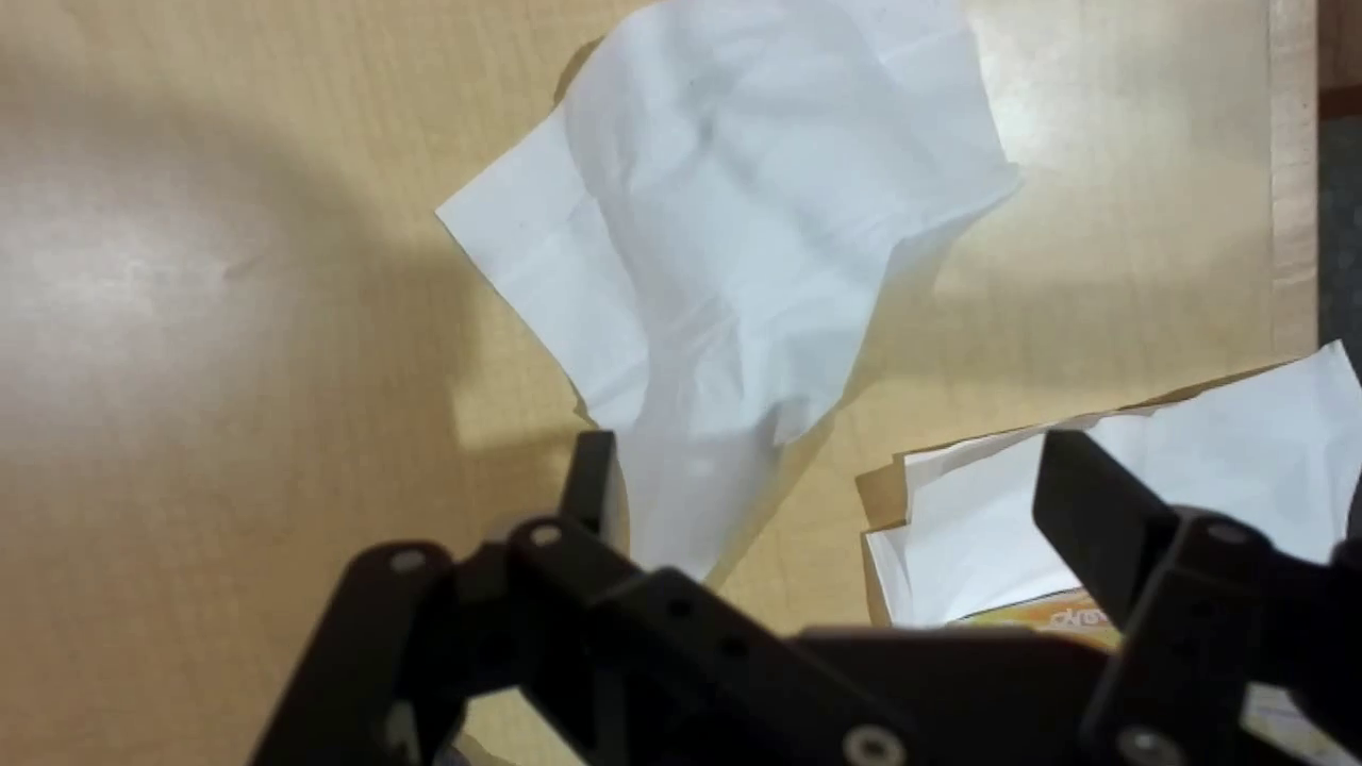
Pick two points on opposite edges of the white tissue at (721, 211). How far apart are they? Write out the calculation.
True size ≈ 11.5 cm
Endpoints: (580, 73), (859, 345)
Apparent size = √((859 - 580)² + (345 - 73)²) = 390 px
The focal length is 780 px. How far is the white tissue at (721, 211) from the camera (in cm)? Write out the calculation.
Depth = focal length · true size / apparent size = 780 · 11.5 / 390 = 23.0 cm
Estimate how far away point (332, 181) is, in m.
0.249
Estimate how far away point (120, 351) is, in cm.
25.7
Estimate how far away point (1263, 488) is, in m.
0.288
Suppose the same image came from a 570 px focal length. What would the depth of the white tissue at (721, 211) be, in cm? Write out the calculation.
Depth = focal length · true size / apparent size = 570 · 11.5 / 390 = 16.8 cm
